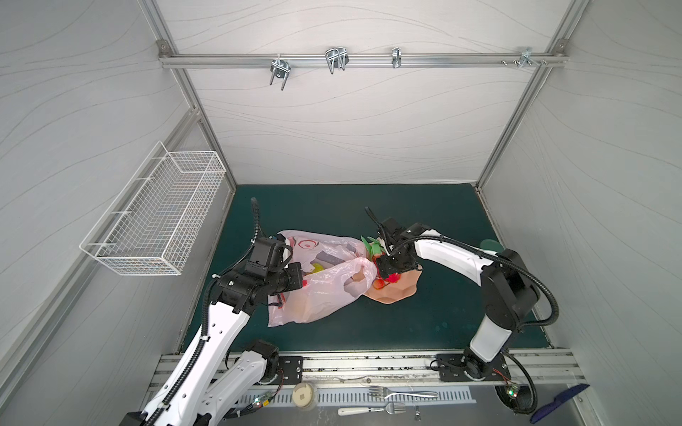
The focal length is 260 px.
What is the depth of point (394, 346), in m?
0.796
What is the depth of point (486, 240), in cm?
91.6
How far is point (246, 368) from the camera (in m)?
0.585
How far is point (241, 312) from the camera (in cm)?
46.1
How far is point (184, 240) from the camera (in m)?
0.619
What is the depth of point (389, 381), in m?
0.738
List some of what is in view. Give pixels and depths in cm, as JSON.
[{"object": "white wire basket", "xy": [169, 198], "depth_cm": 75.9}, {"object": "blue plastic tool", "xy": [534, 418], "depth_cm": 68.6}, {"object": "silver fork", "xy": [386, 393], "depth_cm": 69.9}, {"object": "white handled fork", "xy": [392, 408], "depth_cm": 69.9}]
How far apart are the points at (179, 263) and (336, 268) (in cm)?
37.4
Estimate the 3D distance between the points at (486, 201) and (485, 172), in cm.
14.1
